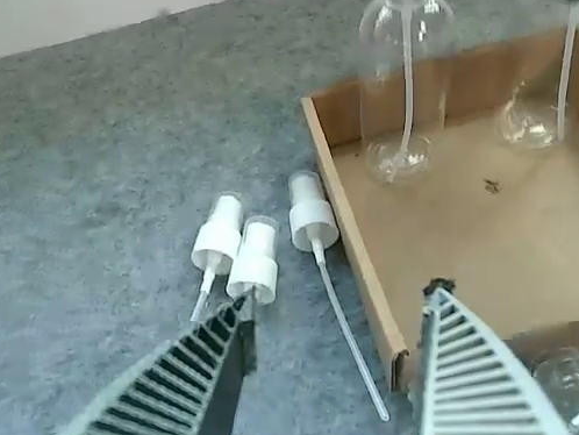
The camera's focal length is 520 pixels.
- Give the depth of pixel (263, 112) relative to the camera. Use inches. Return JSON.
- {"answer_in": 13.4}
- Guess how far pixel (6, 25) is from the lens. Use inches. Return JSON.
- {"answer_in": 16.3}
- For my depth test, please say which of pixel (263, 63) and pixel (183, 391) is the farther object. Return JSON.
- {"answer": "pixel (263, 63)"}
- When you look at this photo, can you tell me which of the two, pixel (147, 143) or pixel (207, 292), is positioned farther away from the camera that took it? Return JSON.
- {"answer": "pixel (147, 143)"}
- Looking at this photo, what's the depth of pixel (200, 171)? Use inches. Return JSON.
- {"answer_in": 12.4}
